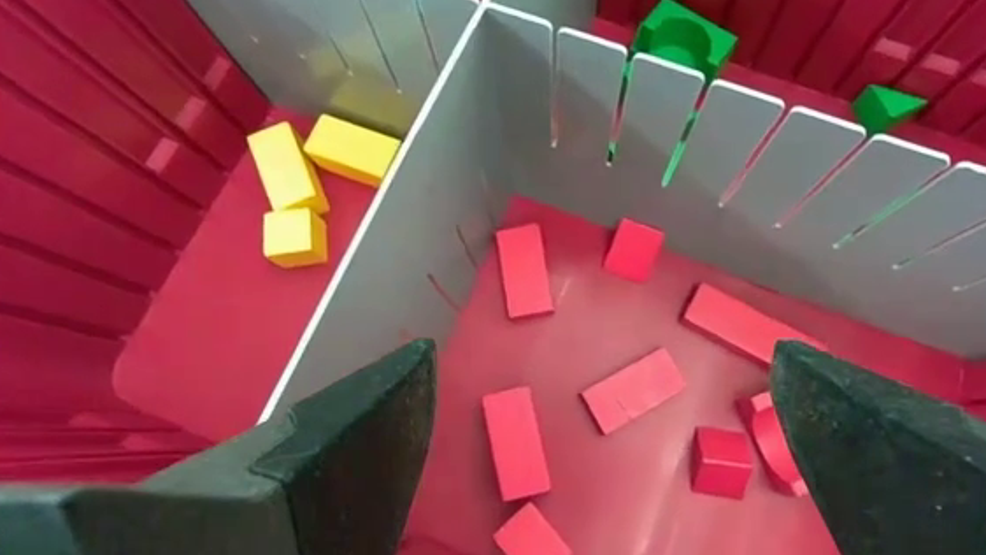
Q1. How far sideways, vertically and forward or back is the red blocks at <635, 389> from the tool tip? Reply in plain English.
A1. 4.0 centimetres to the right, 13.9 centimetres down and 21.1 centimetres forward to reach the red blocks at <635, 389>.

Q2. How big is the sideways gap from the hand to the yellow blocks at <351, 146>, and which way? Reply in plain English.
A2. 15.0 centimetres to the left, more or less.

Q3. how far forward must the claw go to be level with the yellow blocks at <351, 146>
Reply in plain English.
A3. The yellow blocks at <351, 146>: 29.5 centimetres.

